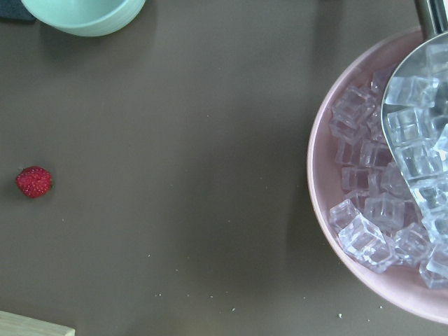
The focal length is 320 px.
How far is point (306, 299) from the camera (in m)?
0.304
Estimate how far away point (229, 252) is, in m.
0.317
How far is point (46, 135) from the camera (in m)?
0.352
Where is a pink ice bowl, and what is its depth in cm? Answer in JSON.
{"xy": [400, 285], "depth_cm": 23.9}
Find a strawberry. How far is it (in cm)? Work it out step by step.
Pixel: (33, 181)
Edges: (23, 170), (45, 192)
Apparent span = √((45 - 23)² + (192 - 170)²) = 31 px
Actual span ≈ 3.1 cm
Distance = focal length × actual span / apparent span = 320 × 3.1 / 31 = 32.0 cm
